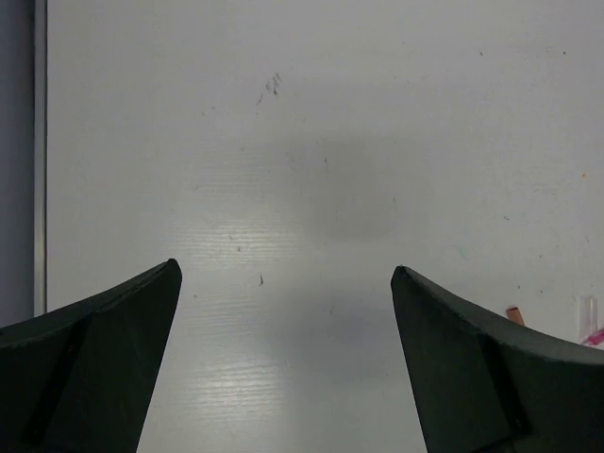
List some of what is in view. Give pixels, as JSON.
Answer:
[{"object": "dark red cap", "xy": [514, 314]}]

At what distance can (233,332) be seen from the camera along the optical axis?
38.2cm

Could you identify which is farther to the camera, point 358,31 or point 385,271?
point 358,31

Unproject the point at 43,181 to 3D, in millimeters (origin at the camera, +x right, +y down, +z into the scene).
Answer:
(-277, -51, 395)

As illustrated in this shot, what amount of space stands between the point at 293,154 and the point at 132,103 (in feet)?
0.610

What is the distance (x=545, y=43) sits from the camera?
17.28 inches

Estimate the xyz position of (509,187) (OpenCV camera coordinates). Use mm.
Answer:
(236, -47, 415)

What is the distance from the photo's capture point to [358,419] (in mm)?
377

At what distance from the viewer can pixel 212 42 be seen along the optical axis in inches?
16.46

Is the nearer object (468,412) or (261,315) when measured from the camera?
(468,412)

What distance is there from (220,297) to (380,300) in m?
0.169

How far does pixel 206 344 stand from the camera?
1.243 feet

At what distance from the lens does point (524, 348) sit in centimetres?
7.0

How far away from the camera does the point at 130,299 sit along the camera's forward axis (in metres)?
0.106

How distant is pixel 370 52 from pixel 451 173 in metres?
0.168

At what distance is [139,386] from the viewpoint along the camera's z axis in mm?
114

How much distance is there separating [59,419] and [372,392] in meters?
0.353
